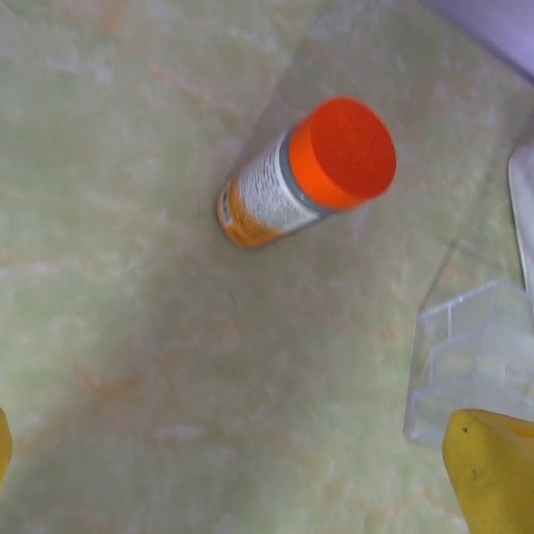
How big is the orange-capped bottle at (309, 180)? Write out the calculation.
Real size: about 11.1 cm
Edges: (232, 240), (383, 124)
Apparent size = sqrt((383 - 232)^2 + (240 - 124)^2) = 190 px
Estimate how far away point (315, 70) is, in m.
0.35
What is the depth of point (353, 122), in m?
0.20
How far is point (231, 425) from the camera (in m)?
0.27
